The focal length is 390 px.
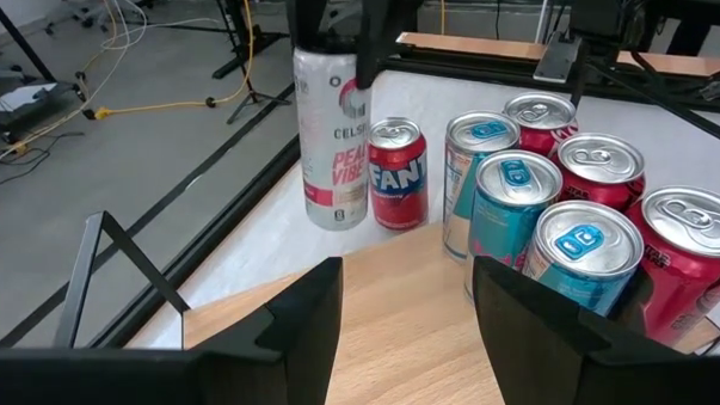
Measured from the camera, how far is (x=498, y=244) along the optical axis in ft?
0.82

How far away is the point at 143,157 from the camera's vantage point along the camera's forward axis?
86.15 inches

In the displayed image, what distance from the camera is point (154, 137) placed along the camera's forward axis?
231.6 centimetres

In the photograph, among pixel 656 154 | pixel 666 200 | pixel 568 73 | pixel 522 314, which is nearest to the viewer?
pixel 522 314

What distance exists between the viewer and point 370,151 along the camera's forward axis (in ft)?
1.25

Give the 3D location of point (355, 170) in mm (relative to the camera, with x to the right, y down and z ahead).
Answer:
(-4, -26, 314)

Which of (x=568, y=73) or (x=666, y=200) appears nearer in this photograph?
(x=666, y=200)

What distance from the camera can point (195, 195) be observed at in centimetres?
189.1

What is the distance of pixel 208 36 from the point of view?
3360 mm

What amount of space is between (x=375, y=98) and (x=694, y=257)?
0.54 meters

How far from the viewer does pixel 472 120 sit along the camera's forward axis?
290mm

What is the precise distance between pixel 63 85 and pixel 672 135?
358.1cm

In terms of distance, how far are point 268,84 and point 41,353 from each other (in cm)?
275.0

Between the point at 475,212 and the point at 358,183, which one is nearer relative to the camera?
the point at 475,212

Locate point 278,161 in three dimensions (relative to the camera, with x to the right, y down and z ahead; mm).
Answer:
(-116, -58, 558)

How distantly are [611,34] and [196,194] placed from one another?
5.873ft

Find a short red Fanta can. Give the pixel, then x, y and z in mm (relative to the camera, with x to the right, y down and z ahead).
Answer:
(395, 175), at (35, -27, 382)

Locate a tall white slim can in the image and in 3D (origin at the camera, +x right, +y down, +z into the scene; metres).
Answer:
[331,136], at (-0.021, -0.049, 0.289)

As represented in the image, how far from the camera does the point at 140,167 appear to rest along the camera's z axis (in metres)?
2.12
